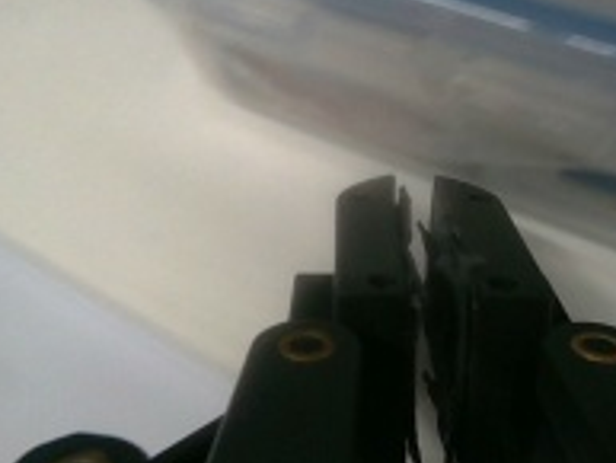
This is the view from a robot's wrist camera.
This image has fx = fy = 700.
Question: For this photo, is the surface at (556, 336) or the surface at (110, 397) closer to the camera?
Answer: The surface at (556, 336)

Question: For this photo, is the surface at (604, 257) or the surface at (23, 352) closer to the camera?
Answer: The surface at (604, 257)

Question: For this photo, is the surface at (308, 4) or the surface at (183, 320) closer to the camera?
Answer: The surface at (308, 4)

